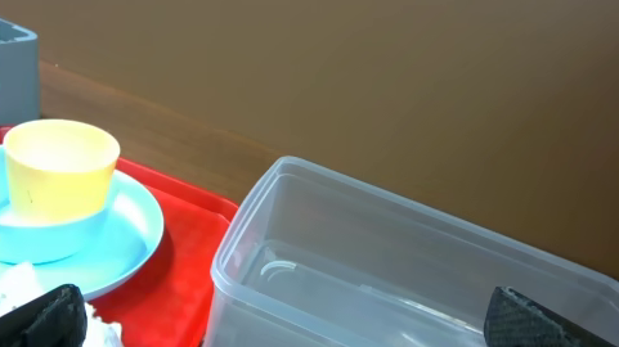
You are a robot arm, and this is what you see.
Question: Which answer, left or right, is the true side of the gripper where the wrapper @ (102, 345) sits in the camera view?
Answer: Left

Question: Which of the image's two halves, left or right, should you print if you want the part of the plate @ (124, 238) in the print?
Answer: Left

